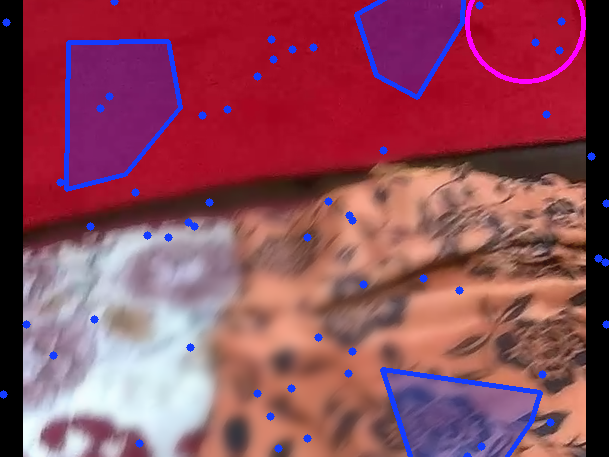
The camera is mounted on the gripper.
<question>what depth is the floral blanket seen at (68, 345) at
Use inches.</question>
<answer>12.9 inches</answer>
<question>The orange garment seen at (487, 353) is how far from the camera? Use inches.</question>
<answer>10.5 inches</answer>
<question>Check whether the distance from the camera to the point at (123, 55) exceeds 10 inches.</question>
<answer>Yep</answer>
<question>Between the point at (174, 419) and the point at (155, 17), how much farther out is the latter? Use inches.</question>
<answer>15.0 inches</answer>
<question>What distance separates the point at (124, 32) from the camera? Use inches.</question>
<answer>25.4 inches</answer>
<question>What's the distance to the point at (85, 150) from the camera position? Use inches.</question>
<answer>24.2 inches</answer>
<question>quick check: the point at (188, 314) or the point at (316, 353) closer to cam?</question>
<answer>The point at (316, 353)</answer>
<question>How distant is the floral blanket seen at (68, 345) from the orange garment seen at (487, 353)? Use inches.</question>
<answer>12.2 inches</answer>
